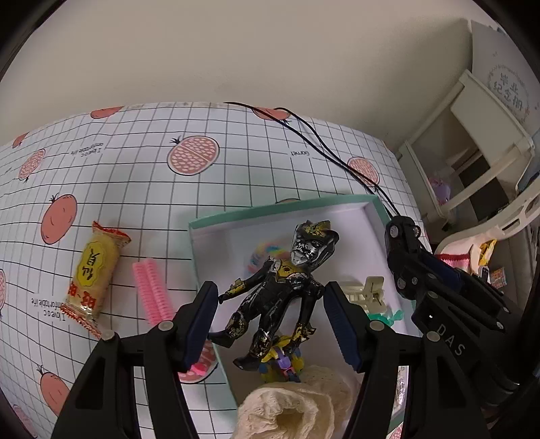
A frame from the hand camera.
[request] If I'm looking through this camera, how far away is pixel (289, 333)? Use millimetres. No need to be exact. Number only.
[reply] 177
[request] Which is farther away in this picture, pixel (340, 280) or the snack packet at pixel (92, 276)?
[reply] pixel (340, 280)
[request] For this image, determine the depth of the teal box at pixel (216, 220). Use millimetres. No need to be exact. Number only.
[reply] 180
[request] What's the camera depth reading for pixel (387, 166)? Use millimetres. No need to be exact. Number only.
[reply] 335
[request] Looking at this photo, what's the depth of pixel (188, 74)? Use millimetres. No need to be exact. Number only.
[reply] 259
